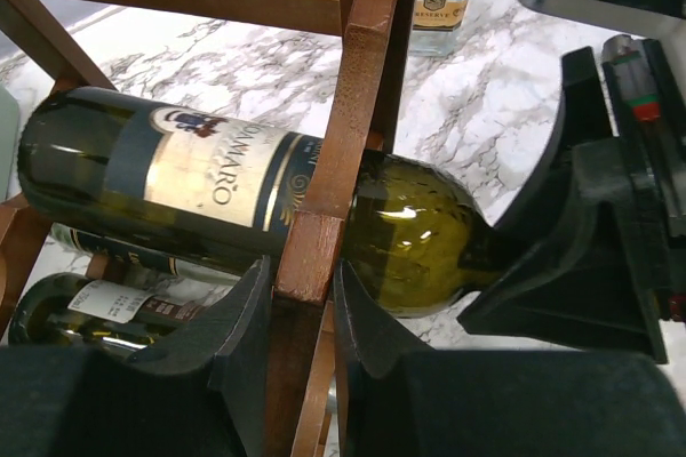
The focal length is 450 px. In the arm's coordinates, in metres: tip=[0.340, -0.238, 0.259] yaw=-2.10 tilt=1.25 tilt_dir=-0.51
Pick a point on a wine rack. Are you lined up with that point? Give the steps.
Wine rack: at (364, 6)
Going straight down, the gripper lands at: (303, 271)
Error right in the picture ≈ 0.023 m
Error up in the picture ≈ 0.090 m
Picture right, in the arm's axes = (cos(yaw), sin(yaw)) = (cos(-2.10), sin(-2.10)) = (-0.505, -0.863)
Picture up, in the arm's axes = (-sin(yaw), cos(yaw)) = (0.863, -0.505)
Move = error right × picture right + error up × picture up = 0.023 × (-0.505, -0.863) + 0.090 × (0.863, -0.505) = (0.066, -0.065) m
New position = tip + move = (0.340, -0.238) + (0.066, -0.065) = (0.406, -0.303) m
Length of the move = √(0.066² + (-0.065)²) = 0.093 m
Lined up (within 0.02 m)? 0.093 ≥ 0.02, so no
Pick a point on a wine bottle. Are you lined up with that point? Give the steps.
Wine bottle: at (70, 309)
Going straight down, the gripper lands at: (303, 271)
Error right in the picture ≈ -0.175 m
Error up in the picture ≈ 0.014 m, after correcting for the viewing angle (in raw pixels, the point is below the landing spot)
Picture right, in the arm's axes = (cos(yaw), sin(yaw)) = (cos(-2.10), sin(-2.10)) = (-0.505, -0.863)
Picture up, in the arm's axes = (-sin(yaw), cos(yaw)) = (0.863, -0.505)
Move = error right × picture right + error up × picture up = -0.175 × (-0.505, -0.863) + 0.014 × (0.863, -0.505) = (0.100, 0.144) m
New position = tip + move = (0.340, -0.238) + (0.100, 0.144) = (0.440, -0.094) m
Length of the move = √(0.100² + 0.144²) = 0.175 m
Lined up (within 0.02 m)? 0.175 ≥ 0.02, so no
